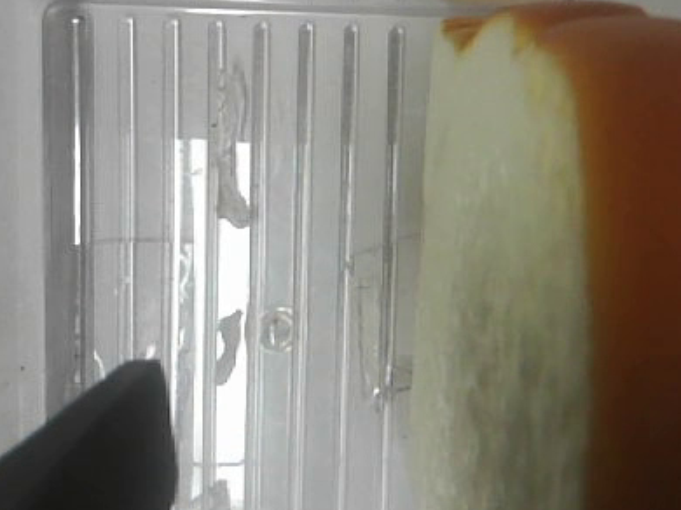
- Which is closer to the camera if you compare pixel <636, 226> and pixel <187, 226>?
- Pixel <636, 226>
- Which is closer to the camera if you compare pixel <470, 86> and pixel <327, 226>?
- Pixel <470, 86>
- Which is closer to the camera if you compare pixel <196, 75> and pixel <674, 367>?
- Pixel <674, 367>
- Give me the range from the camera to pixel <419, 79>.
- 20.8 cm
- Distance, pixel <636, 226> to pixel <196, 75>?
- 15.8 cm
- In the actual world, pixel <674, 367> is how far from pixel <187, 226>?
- 16.5 cm
